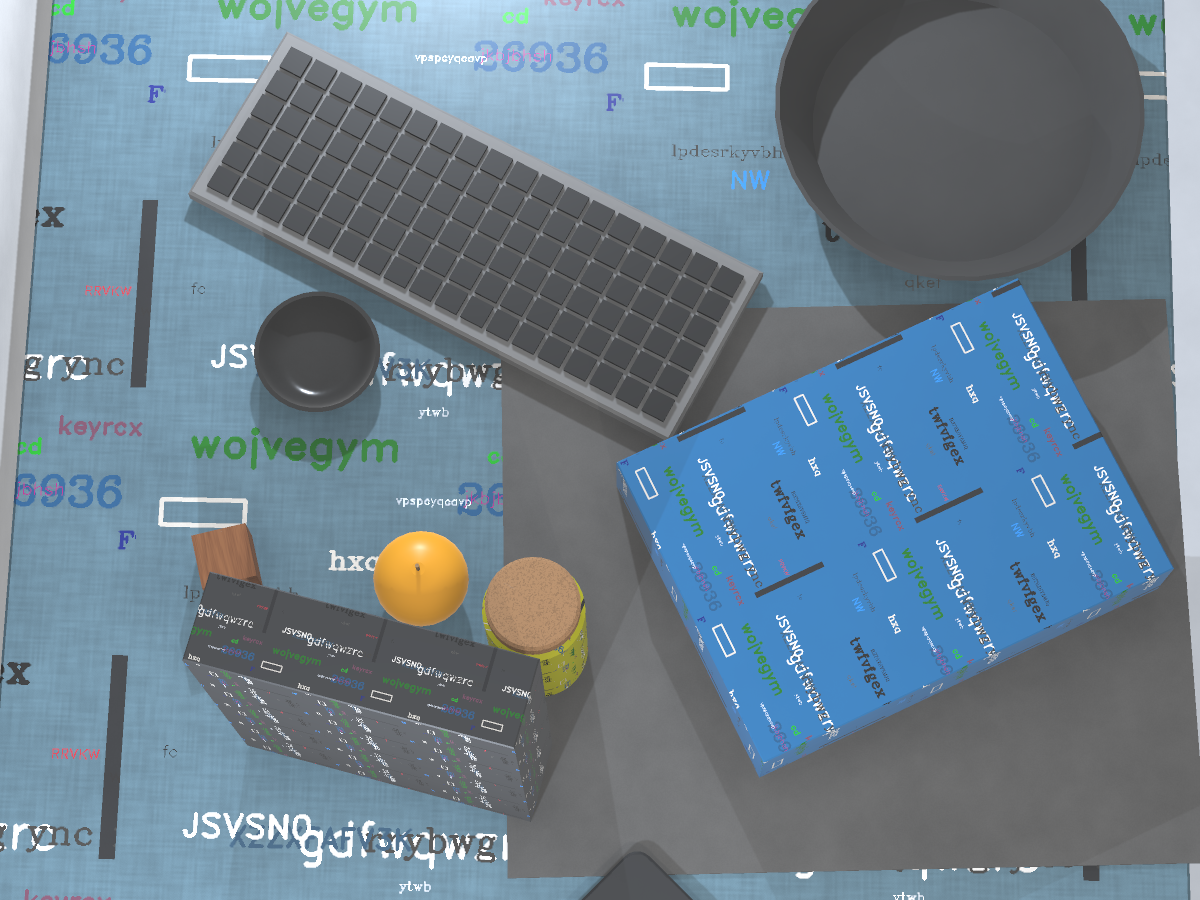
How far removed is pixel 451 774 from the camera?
171.5cm

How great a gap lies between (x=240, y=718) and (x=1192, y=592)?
1204 millimetres

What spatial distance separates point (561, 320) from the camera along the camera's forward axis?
1.894 metres

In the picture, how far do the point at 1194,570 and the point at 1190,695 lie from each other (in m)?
0.848

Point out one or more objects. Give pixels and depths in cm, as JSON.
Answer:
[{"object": "jar", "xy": [539, 618], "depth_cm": 171.4}, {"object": "cube", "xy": [227, 554], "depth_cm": 183.9}]

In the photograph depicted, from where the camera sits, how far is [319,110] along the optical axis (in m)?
1.933

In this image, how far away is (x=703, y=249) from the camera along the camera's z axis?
1909 millimetres

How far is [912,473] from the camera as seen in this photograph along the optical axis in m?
1.821

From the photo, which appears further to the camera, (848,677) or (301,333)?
(301,333)

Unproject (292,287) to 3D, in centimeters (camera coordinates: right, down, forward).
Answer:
(-20.2, -10.6, 192.1)

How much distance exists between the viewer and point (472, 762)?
164.5 centimetres

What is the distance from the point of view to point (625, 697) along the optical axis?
184.7cm

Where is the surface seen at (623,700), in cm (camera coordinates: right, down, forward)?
(1.5, 15.8, 184.6)

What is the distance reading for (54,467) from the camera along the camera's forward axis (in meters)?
1.890

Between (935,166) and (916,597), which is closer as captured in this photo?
(916,597)

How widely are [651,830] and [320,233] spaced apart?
1.453 ft

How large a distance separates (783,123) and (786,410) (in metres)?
0.200
